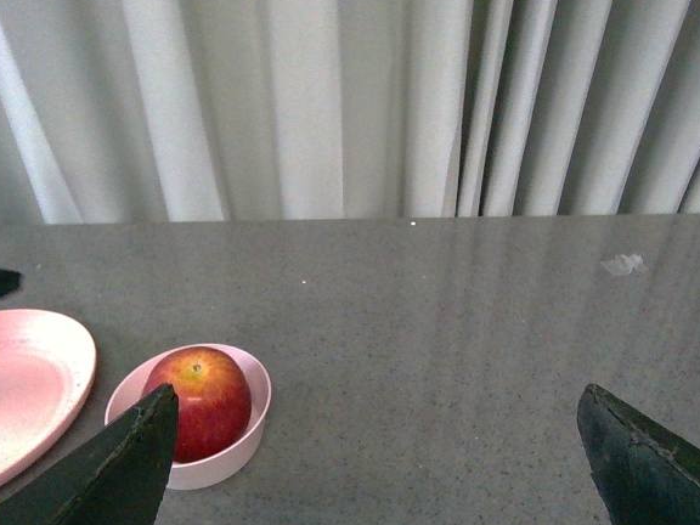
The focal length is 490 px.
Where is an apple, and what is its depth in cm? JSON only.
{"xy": [209, 383], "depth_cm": 33.4}
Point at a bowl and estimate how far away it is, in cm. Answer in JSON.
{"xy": [212, 470], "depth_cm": 33.2}
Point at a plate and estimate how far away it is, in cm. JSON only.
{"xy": [20, 362], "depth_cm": 44.8}
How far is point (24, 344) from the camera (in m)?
0.47
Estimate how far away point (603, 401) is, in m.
0.09
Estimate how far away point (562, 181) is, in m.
0.68
